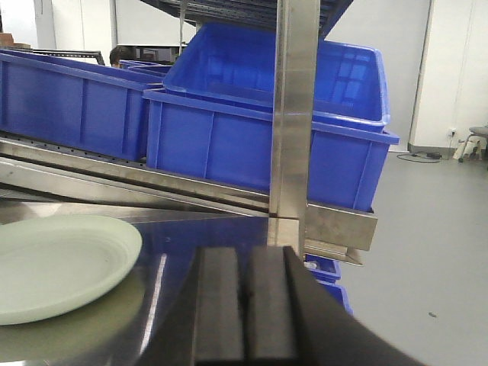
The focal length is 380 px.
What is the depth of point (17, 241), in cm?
49.2
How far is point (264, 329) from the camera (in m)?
0.084
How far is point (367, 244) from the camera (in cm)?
68.6
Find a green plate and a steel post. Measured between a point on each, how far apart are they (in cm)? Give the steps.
Green plate: pixel (62, 267), depth ≈ 44.7 cm
Steel post: pixel (293, 114), depth ≈ 59.5 cm
Difference across the image ≈ 35.5 cm
Depth difference = 59.5 − 44.7 = 14.8 cm
Distance = √(difference across the image² + depth difference²) = √(35.5² + 14.8²) = 38.5 cm
